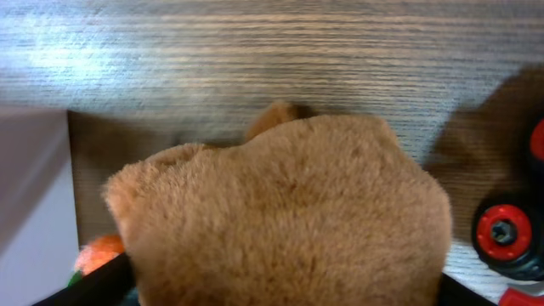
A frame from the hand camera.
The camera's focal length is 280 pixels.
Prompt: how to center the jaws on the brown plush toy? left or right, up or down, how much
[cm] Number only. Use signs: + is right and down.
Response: (0.7, -2.8)

